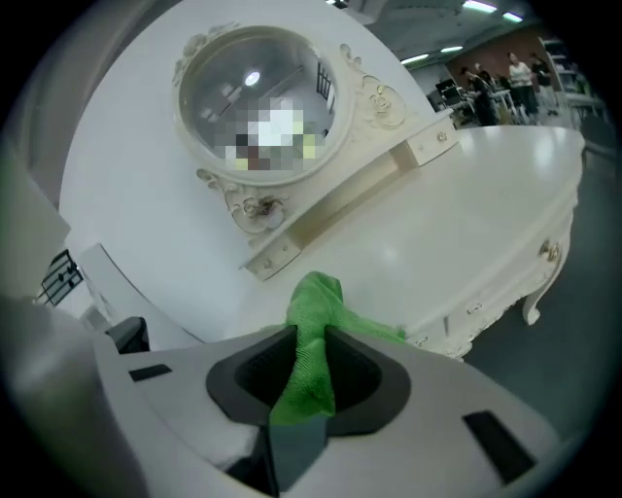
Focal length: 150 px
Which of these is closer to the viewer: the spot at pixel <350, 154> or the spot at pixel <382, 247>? The spot at pixel <382, 247> is nearer.
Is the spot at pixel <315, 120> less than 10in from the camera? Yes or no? No
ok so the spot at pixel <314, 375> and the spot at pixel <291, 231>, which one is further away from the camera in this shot The spot at pixel <291, 231>.
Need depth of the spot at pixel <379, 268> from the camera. Looks like 7.3in.
